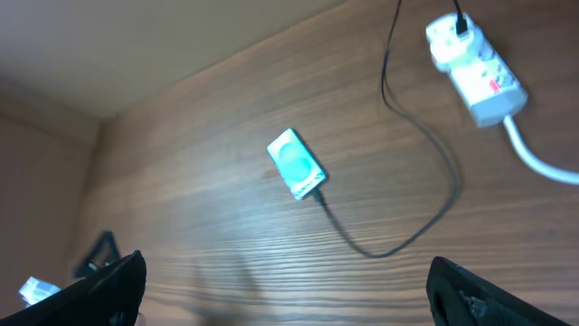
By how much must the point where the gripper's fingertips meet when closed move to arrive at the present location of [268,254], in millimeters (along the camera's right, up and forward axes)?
(-34, -137, 450)

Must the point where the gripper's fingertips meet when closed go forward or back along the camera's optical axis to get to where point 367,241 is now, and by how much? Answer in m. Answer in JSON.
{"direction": "forward", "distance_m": 0.371}

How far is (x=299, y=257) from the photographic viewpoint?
1.684ft

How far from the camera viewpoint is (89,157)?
101.1cm

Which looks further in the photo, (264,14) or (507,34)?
(264,14)

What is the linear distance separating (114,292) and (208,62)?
85.0 centimetres

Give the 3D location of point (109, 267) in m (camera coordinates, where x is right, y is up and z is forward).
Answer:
(-0.049, -0.029, 0.080)

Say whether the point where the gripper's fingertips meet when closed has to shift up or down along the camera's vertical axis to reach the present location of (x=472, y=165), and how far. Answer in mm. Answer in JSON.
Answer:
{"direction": "up", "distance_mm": 30}

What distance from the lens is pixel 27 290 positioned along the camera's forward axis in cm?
41.7

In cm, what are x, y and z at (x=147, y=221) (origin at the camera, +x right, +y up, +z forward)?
(-36.0, -15.3, 75.3)

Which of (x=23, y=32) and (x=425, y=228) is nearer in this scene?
(x=425, y=228)

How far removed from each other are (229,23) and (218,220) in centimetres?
47.9

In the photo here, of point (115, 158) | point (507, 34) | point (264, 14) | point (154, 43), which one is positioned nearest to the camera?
point (507, 34)

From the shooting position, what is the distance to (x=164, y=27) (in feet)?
2.39

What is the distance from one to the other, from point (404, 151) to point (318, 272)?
24.6 centimetres

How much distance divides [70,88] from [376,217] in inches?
39.14

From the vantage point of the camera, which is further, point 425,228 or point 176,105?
point 176,105

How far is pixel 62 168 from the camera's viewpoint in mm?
927

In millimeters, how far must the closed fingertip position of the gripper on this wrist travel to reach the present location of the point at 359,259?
404

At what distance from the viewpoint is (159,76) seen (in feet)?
2.92

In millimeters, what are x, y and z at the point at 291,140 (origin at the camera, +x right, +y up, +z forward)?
(10, 44, 604)

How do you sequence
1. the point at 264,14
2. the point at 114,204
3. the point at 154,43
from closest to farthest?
the point at 264,14
the point at 154,43
the point at 114,204

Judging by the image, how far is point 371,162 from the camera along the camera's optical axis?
50.8 cm

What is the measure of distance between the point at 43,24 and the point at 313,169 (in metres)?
0.74

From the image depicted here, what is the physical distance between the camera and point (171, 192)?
744 millimetres

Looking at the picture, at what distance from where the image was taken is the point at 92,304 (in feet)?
0.23

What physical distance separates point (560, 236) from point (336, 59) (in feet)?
1.54
